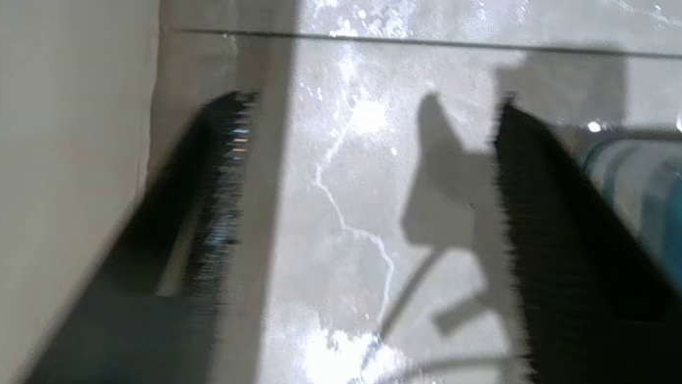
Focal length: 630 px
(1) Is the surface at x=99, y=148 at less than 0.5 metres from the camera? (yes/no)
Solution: yes
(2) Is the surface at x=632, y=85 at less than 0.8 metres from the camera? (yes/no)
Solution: yes
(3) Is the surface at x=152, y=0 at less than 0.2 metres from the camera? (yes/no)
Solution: no
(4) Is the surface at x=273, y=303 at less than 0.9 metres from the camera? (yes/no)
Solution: yes
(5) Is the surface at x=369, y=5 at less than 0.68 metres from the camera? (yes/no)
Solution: yes
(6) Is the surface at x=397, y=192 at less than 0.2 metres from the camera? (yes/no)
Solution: no
